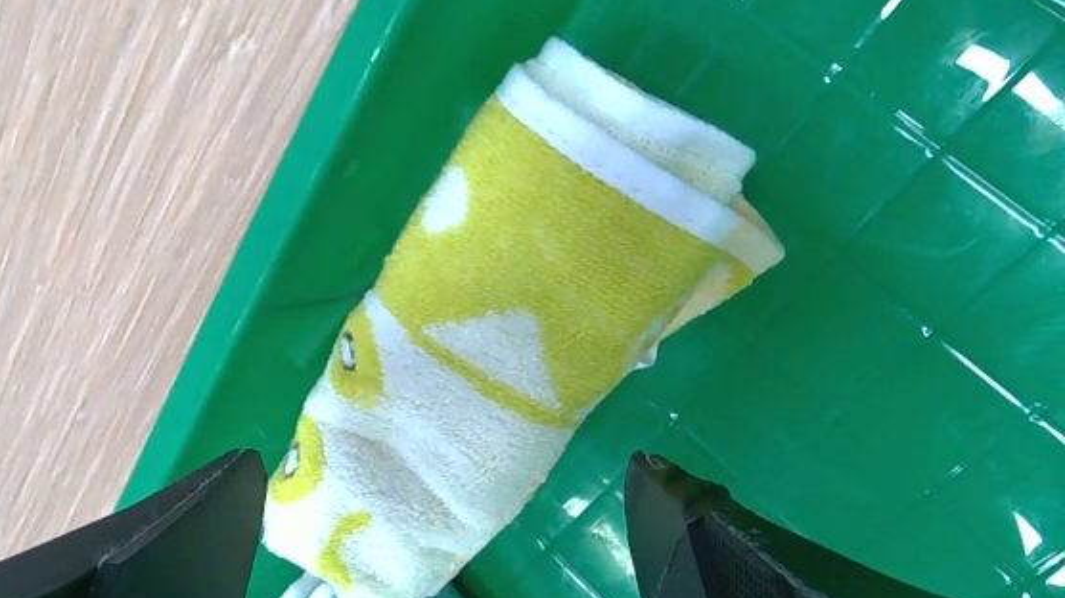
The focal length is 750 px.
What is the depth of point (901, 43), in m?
0.15
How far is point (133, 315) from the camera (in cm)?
29.1
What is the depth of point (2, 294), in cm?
33.3
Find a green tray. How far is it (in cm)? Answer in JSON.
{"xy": [870, 397], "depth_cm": 16.7}
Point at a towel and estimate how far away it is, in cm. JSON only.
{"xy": [581, 225], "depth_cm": 13.1}
